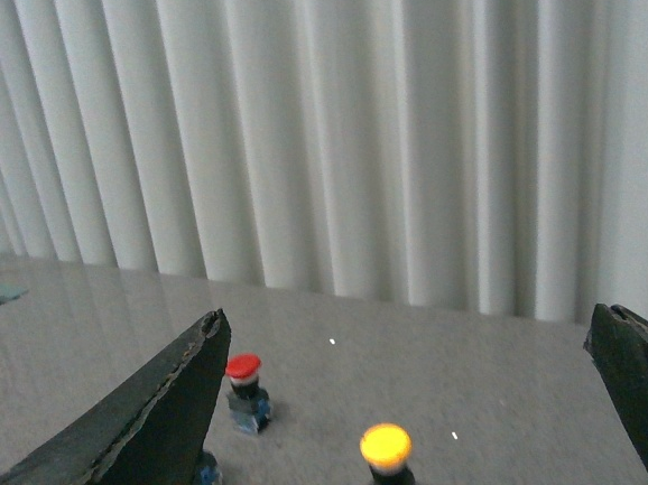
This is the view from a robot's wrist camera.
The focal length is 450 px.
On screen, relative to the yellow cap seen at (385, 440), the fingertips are higher.
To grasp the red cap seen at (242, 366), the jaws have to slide left.
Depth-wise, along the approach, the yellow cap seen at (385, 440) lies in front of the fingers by 13.1cm.
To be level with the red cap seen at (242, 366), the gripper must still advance 23.2cm.
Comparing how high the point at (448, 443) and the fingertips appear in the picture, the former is lower.
